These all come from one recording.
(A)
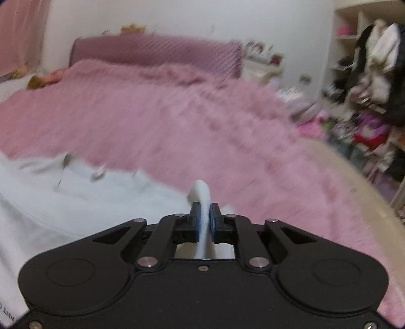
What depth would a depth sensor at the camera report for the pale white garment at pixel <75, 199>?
23.2 centimetres
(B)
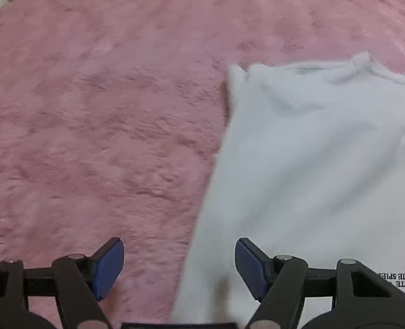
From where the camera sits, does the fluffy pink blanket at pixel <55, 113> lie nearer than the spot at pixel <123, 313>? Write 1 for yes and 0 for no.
0
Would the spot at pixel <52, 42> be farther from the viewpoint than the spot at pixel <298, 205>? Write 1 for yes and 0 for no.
1
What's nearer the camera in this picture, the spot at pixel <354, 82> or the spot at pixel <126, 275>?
the spot at pixel <126, 275>
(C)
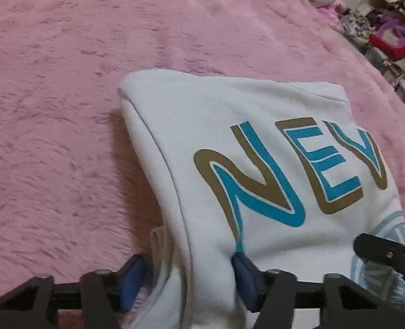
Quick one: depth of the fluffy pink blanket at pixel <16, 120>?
16.3 centimetres
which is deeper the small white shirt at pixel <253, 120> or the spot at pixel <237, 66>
the spot at pixel <237, 66>
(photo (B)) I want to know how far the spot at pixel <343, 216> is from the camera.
20.5 centimetres
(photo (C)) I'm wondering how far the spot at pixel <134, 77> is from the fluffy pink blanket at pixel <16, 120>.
9.2 centimetres
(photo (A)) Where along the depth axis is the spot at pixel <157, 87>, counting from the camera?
109.4 centimetres
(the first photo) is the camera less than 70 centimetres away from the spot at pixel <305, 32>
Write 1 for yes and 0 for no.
0
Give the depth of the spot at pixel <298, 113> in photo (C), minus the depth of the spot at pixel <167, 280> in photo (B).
3.9 centimetres
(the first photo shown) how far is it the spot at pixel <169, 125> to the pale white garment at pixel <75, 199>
35.6 centimetres
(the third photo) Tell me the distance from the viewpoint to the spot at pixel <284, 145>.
19.2 centimetres
